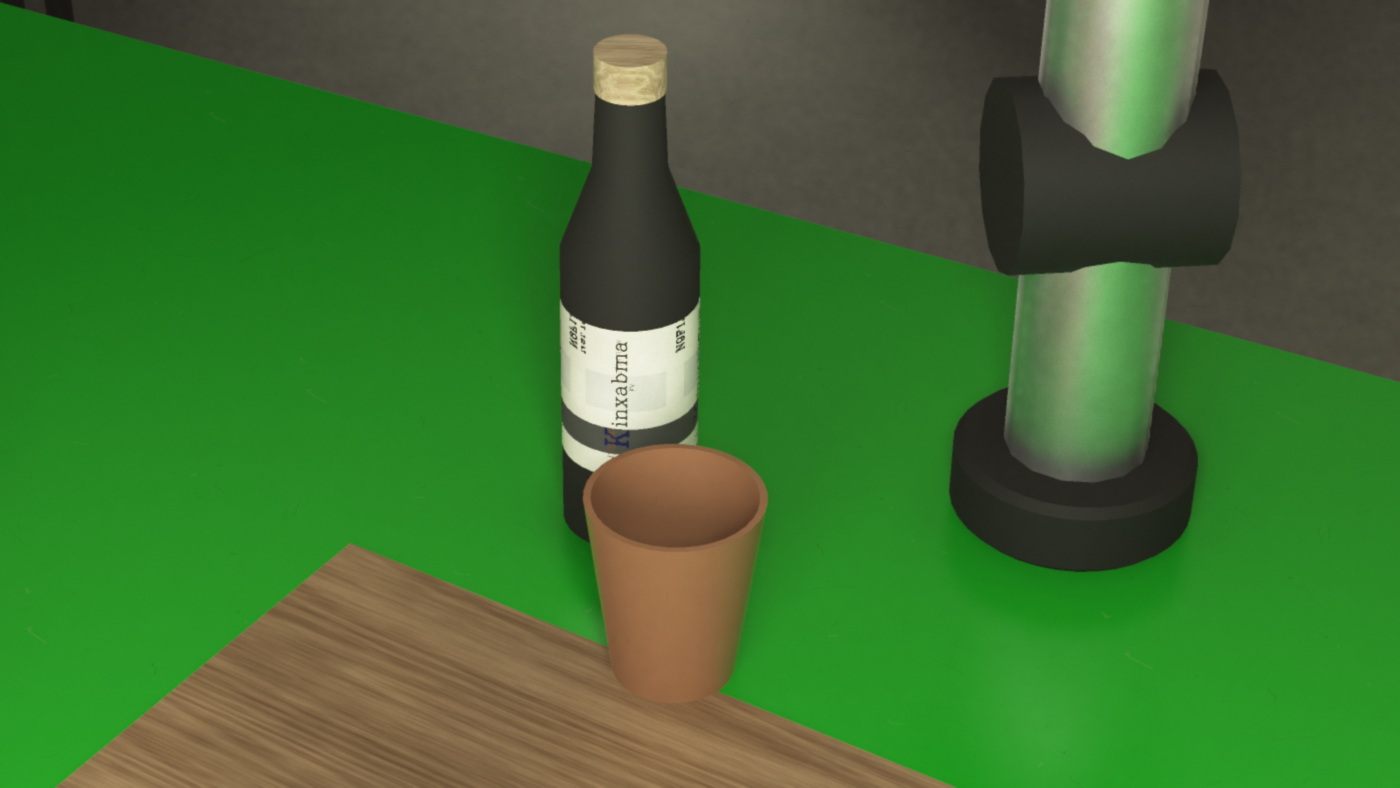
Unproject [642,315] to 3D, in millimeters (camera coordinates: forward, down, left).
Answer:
(1144, -33, 24)

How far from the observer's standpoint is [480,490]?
124.7 centimetres

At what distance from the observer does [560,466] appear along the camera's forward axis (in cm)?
126.4

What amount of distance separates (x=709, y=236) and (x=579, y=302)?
0.300 metres

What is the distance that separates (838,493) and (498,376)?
0.186 m

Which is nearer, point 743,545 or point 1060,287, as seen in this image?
point 743,545

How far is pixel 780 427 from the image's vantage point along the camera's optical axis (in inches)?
50.93

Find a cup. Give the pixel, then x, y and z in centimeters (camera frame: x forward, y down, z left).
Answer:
(673, 590), at (108.1, 7.8, 1.0)

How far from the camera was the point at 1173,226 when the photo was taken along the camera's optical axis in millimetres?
1120

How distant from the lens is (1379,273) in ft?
9.370

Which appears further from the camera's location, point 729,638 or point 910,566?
point 910,566

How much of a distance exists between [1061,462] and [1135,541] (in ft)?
0.155

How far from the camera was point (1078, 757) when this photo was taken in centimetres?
110.1

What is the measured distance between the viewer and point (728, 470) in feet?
3.681

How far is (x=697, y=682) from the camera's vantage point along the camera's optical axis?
1.119m

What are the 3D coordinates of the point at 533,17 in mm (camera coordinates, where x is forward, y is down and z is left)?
(3329, -459, 203)

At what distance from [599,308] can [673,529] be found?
0.098 m
